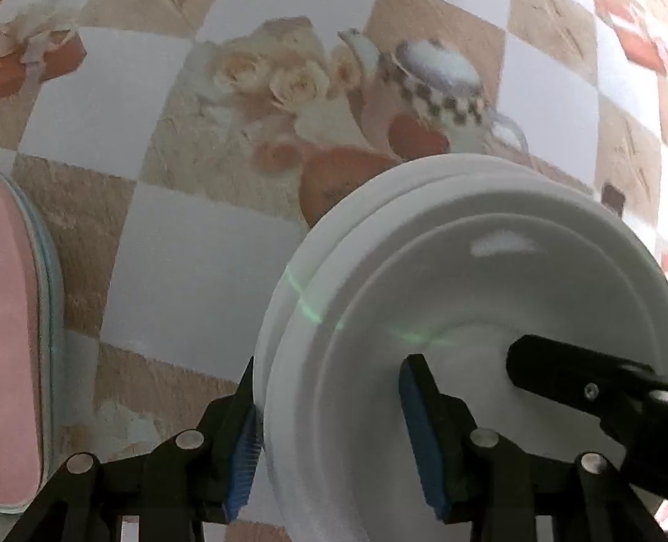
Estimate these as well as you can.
(1) distance camera the checked tablecloth at x=284, y=4
Answer in centimetres. Round it.
Solution: 13 cm
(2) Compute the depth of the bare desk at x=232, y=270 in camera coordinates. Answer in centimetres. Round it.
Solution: I don't see the bare desk anywhere in the frame.
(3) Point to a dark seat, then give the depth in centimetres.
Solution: This photo doesn't show any dark seat.
(4) From the viewpoint of this shot, is the surface at x=596, y=438 under 24 cm away? Answer yes or no.
Solution: yes
(5) Tell me the distance between the camera and the surface at x=133, y=205. Answer in centimetres. Round it.
Solution: 12 cm
